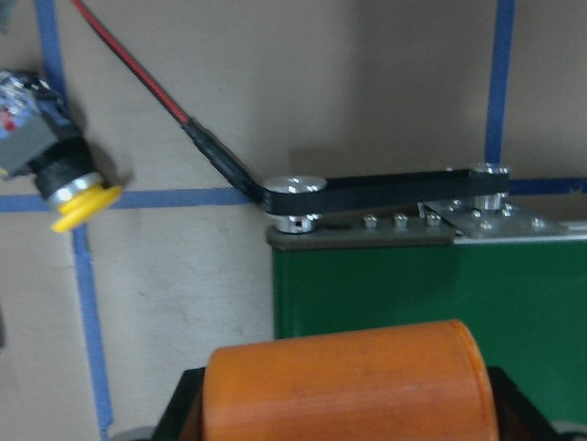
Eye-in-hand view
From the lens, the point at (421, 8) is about 241 millimeters away.
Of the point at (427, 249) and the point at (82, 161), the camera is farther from the point at (82, 161).
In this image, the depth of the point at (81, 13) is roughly 234 millimeters.
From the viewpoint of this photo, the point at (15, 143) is 224 millimeters away.
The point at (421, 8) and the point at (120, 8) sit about 156 millimeters from each other.
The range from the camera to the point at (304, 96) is 250 millimeters.
